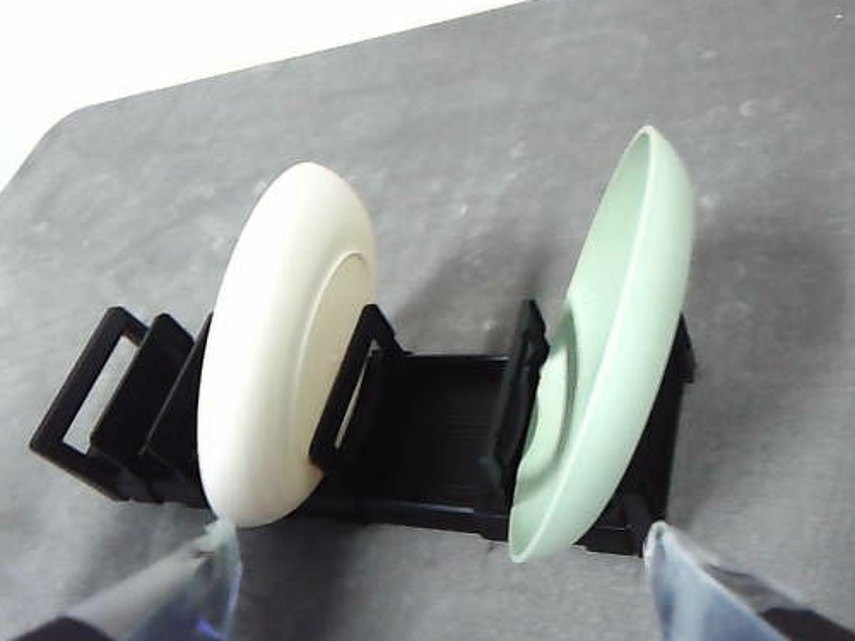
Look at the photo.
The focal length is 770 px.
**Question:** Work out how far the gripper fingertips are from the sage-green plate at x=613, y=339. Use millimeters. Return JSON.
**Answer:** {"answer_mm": 139}

